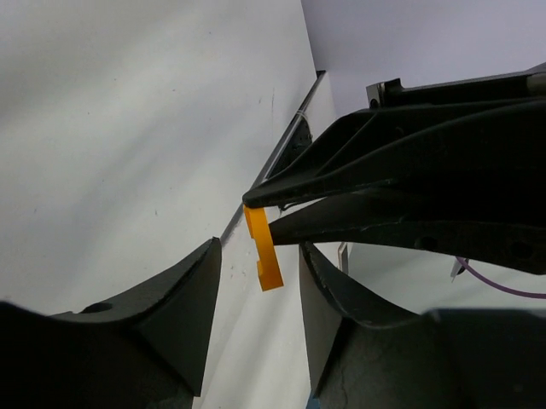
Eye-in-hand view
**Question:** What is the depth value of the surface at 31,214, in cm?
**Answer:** Close to 24.7 cm.

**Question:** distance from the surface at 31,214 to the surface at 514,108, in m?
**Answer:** Straight line: 0.295 m.

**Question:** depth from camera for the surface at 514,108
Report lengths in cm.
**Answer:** 10.4 cm from the camera.

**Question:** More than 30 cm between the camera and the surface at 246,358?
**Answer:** yes

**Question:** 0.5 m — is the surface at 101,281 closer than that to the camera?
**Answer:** yes

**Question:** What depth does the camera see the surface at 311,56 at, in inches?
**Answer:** It's about 28.7 in away.

